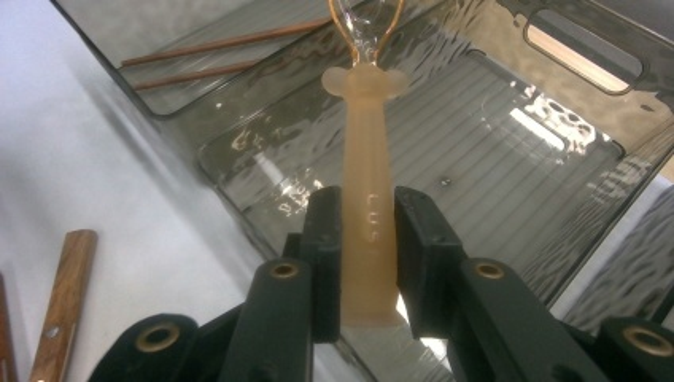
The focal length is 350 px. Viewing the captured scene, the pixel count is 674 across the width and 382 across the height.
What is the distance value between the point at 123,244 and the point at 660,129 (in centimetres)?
36.7

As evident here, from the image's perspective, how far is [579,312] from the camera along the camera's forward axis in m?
0.201

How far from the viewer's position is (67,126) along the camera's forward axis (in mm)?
264

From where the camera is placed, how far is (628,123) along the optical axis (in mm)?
250

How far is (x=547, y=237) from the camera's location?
0.748ft

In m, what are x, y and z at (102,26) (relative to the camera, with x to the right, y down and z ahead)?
(-0.181, -0.128, 0.266)

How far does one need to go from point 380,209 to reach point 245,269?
0.156m

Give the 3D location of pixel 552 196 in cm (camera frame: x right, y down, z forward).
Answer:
(15.2, 0.4, 24.2)

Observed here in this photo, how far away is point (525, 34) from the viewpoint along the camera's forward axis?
0.271 m

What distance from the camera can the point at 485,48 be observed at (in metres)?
0.302

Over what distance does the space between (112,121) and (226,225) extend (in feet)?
0.435

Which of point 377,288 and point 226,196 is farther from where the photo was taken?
point 226,196

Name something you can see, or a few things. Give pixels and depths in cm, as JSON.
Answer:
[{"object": "whisk", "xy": [367, 183], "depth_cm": 8.4}]

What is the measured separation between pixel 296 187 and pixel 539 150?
0.605 ft

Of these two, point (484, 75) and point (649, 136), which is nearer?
point (649, 136)

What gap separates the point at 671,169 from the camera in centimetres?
23.4

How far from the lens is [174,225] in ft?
0.751

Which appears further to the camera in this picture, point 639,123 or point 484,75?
point 484,75
